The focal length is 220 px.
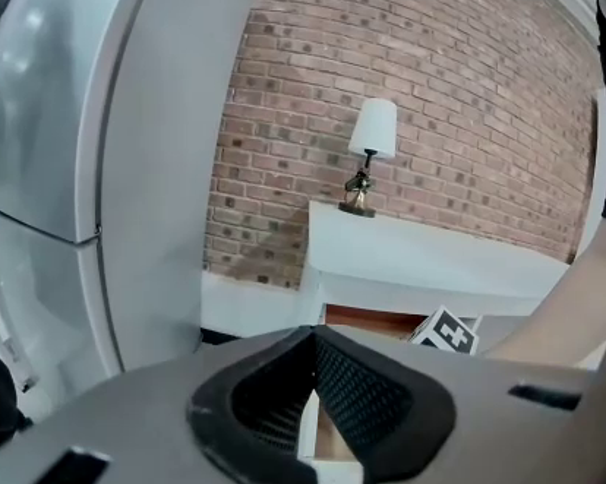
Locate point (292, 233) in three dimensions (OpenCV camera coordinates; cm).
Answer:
(-4.4, -3.5, 88.4)

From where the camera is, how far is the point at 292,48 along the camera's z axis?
0.660 meters

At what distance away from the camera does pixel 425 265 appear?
0.368 metres

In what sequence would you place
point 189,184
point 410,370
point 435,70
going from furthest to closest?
point 435,70, point 189,184, point 410,370

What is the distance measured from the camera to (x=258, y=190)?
831 millimetres

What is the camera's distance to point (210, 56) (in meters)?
0.459

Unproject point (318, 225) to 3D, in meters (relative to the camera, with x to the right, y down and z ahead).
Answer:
(0.033, -0.034, 0.471)

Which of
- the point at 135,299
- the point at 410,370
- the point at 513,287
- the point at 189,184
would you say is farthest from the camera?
the point at 189,184

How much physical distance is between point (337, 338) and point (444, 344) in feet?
0.551

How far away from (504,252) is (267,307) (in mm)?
1015

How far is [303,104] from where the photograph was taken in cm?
73.1

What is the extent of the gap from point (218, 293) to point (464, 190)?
3.917ft

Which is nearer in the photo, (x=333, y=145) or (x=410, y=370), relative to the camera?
(x=410, y=370)

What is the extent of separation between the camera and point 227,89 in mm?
709

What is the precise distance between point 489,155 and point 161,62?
122.9 centimetres

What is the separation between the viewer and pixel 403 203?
84.8 cm

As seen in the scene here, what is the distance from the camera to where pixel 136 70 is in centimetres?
25.9

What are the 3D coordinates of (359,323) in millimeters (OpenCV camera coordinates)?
(126, 188, 482)

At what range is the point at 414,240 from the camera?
0.537 meters

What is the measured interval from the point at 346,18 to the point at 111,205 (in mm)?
1010

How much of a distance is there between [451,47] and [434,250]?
935 mm

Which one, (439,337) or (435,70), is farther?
(435,70)

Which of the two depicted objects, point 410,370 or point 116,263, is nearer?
point 410,370
